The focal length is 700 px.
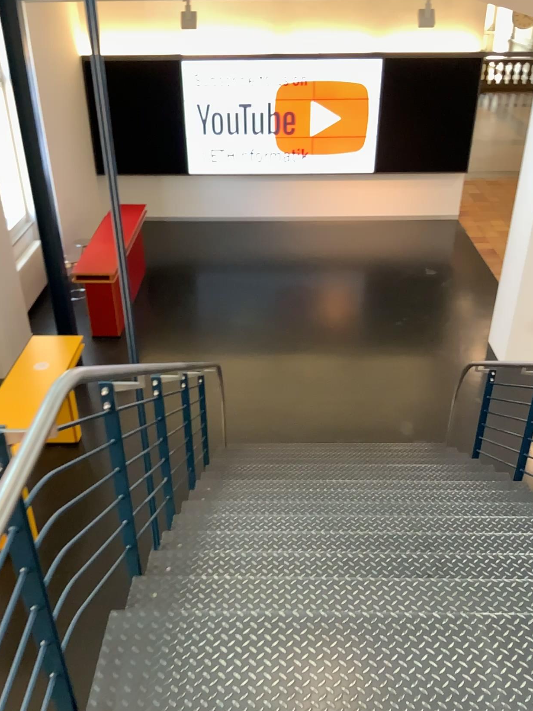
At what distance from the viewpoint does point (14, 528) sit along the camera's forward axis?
60.5 inches

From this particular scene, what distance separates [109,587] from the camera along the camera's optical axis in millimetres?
2427

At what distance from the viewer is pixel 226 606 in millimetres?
2355

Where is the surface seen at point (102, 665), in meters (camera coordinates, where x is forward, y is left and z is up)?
(2.02, 0.48, -0.90)

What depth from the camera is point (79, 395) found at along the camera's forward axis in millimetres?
2383

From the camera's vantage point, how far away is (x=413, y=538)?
314 cm

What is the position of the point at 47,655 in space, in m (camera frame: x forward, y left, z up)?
(1.77, 0.56, -0.76)

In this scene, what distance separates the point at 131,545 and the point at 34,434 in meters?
1.47

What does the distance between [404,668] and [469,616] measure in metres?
0.36

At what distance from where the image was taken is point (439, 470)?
473 cm

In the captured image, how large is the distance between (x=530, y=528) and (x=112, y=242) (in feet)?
7.71

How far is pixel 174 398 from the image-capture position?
3.89m

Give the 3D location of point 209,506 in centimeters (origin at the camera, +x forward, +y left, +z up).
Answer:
(374, 31, -81)

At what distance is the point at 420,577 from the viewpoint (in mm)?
2616

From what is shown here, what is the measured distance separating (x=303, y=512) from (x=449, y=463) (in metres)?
1.78

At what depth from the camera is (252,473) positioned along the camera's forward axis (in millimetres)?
4579

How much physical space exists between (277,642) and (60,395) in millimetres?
1080

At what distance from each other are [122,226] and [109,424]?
85cm
